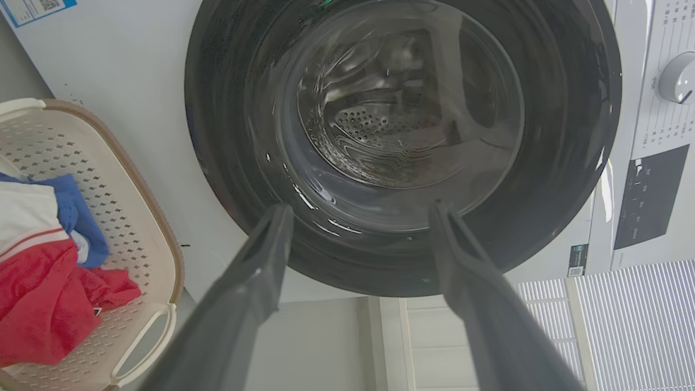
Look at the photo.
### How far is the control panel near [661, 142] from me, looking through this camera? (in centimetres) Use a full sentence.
From the viewpoint of this photo, the control panel near [661, 142] is 41.6 centimetres away.

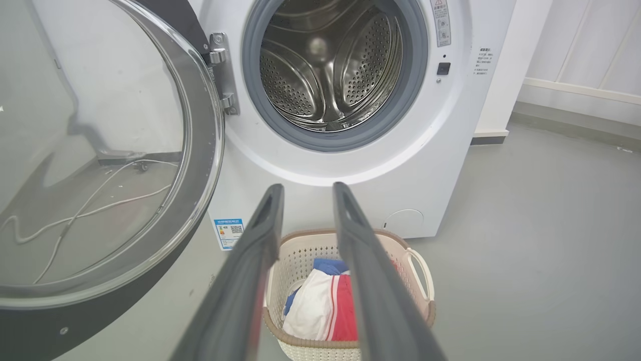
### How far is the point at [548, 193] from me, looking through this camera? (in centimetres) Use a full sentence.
From the viewpoint of this photo, the point at [548, 193] is 89.0 centimetres away.

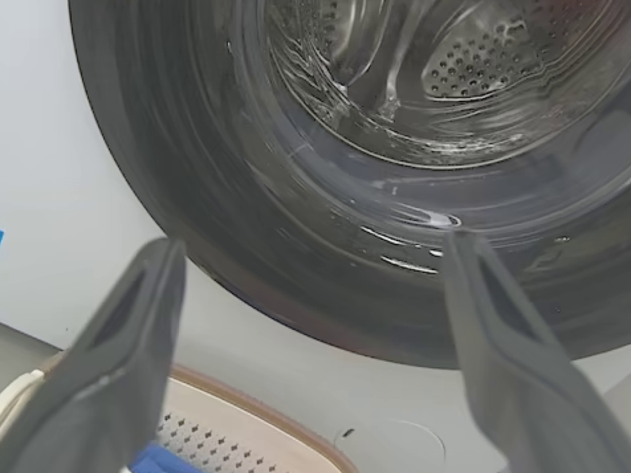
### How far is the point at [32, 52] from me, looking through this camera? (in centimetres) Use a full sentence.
From the viewpoint of this photo, the point at [32, 52] is 45.5 centimetres away.

